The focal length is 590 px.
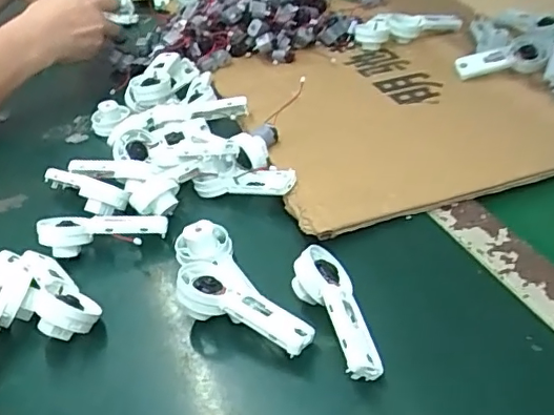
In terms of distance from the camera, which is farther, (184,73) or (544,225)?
(184,73)

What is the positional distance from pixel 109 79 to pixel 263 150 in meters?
0.370

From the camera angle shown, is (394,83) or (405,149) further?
(394,83)

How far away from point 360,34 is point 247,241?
33.2 cm

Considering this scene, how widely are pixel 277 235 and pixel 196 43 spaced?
1.125ft

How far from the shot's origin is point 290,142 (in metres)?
0.535

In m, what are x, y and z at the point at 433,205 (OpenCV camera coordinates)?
(0.120, -0.002, 0.446)

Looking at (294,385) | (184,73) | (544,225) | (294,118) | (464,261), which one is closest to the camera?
(294,385)

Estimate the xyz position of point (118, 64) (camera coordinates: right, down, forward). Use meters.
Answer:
(-0.205, -0.185, 0.759)

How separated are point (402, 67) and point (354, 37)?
85 mm

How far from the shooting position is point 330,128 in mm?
543

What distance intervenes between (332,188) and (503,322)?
16.6cm

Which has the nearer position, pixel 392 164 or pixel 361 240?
pixel 361 240

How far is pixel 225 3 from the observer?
709 millimetres

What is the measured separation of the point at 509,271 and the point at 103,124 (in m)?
0.424

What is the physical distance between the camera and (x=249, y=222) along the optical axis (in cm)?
48.5

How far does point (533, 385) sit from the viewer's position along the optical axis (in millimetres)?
315

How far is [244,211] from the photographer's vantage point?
49.0cm

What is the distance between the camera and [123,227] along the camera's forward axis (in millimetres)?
445

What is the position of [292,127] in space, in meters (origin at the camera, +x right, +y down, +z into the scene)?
(0.015, -0.075, 0.552)

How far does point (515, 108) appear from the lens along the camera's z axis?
534mm

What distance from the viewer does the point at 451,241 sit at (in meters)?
0.418

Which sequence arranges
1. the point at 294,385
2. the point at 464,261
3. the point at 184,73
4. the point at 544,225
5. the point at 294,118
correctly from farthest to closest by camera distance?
the point at 184,73 → the point at 294,118 → the point at 544,225 → the point at 464,261 → the point at 294,385
